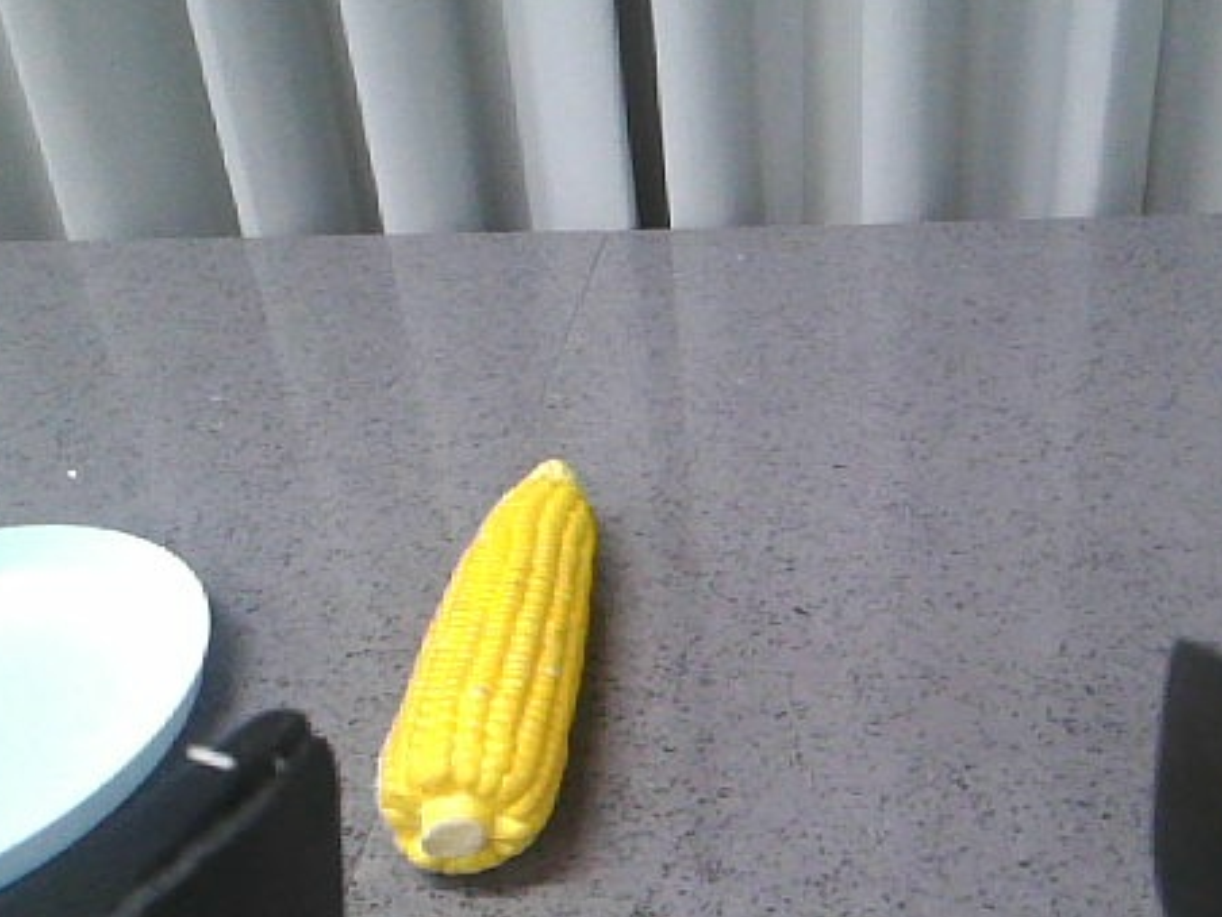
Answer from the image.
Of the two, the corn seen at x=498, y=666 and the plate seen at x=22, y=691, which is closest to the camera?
the corn
